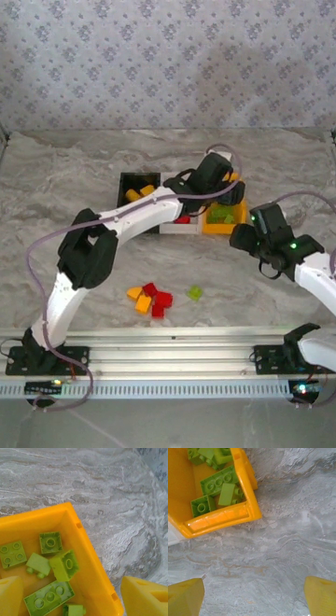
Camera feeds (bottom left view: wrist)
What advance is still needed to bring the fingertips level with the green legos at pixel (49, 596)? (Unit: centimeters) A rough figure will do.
6
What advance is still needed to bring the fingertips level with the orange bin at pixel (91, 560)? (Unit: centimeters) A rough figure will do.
6
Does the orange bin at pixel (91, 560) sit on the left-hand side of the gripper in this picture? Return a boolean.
false
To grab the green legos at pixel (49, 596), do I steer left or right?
left
